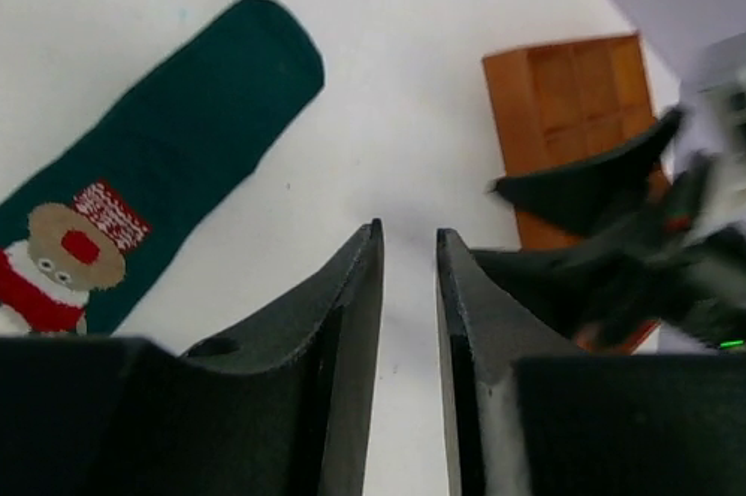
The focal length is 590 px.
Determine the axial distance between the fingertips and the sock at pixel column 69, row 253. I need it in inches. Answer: 2.9
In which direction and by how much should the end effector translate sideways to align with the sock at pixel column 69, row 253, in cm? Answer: 18.4 to the left
